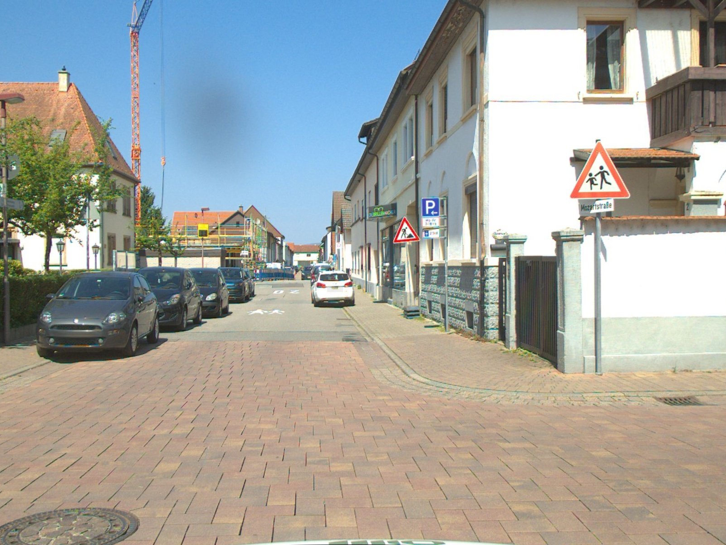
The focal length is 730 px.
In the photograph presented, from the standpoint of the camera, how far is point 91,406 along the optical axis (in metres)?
8.37

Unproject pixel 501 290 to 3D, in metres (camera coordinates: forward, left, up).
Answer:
(14.29, -2.68, -0.34)

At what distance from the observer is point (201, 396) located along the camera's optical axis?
8839 millimetres

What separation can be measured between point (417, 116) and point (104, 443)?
721 inches

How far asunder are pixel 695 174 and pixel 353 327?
1000cm

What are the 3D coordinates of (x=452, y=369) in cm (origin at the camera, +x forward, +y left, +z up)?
(1101, -134, -137)

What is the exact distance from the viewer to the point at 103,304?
43.0 ft

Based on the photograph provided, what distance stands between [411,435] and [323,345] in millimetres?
9082

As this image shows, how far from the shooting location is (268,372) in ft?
36.7

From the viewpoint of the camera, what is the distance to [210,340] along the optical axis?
16703mm

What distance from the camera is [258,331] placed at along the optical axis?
18.9m

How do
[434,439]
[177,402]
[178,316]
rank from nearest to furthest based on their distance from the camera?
[434,439] → [177,402] → [178,316]

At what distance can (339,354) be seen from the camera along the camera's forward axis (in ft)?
45.6

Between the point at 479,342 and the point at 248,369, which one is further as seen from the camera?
the point at 479,342

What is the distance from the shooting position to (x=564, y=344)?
10191 mm

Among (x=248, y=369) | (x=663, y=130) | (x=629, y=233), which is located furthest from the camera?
(x=663, y=130)

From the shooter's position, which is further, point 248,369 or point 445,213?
point 445,213

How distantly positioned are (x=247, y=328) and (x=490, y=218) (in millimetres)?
8162

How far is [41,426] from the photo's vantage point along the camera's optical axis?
728 cm

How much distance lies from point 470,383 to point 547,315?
232 cm

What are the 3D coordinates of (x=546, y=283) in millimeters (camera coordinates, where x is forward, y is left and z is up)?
(11465, -2864, -163)

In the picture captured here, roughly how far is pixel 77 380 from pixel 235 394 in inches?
125

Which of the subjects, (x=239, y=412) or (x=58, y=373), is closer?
(x=239, y=412)
